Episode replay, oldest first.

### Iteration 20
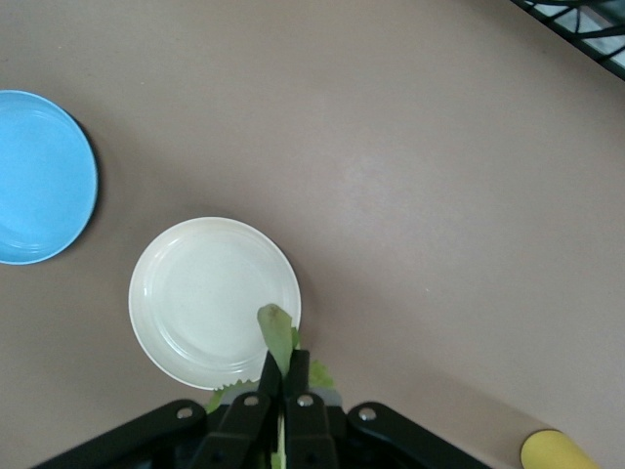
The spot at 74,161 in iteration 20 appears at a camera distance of 17.4 in.
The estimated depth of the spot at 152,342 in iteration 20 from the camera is 17.3 in.

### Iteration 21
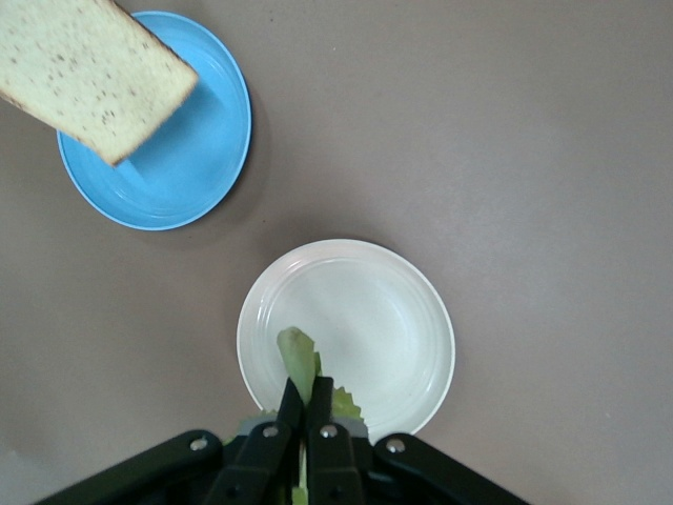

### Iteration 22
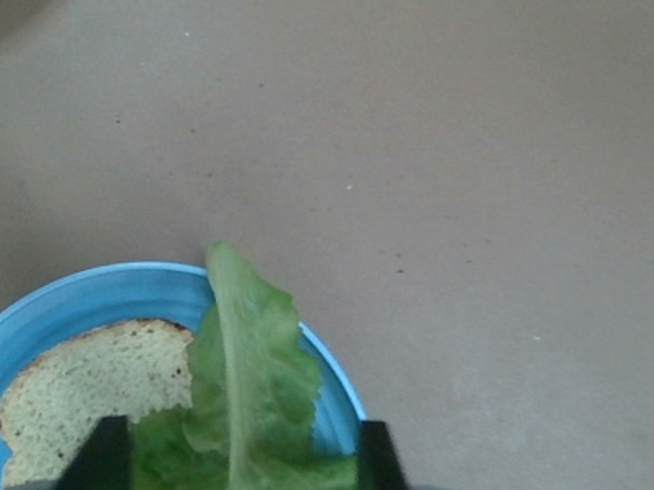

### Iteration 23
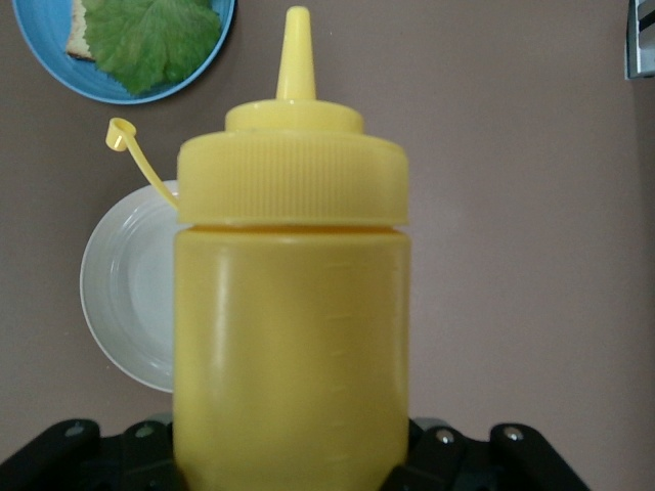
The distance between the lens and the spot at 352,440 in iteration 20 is 4.2 in.
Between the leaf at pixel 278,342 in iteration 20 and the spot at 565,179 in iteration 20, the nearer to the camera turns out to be the leaf at pixel 278,342 in iteration 20.

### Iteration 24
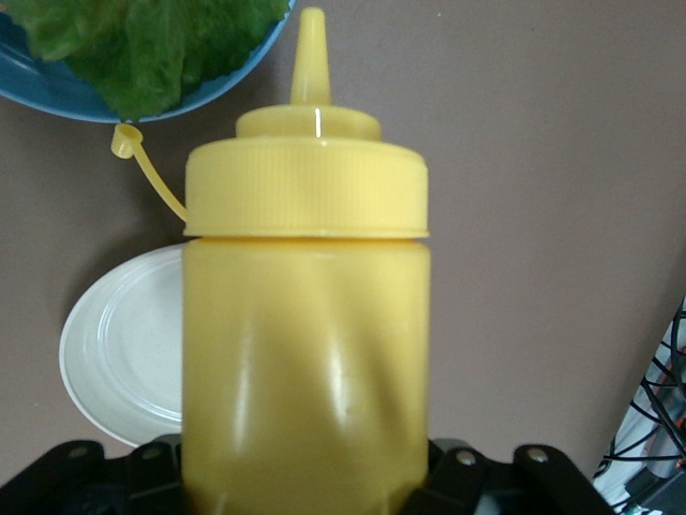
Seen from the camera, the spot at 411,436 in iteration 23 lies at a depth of 4.4 in.
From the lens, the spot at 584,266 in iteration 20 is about 16.6 in away.
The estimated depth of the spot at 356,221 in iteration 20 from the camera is 17.1 in.
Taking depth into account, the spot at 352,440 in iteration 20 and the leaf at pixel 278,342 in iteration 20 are 2.3 in apart.
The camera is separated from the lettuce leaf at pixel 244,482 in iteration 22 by 9.3 in.
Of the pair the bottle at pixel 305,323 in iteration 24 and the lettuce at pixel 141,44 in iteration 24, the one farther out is the lettuce.
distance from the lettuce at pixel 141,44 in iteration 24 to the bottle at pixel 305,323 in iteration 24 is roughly 7.3 in
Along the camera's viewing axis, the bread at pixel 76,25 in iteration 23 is 14.1 in out.
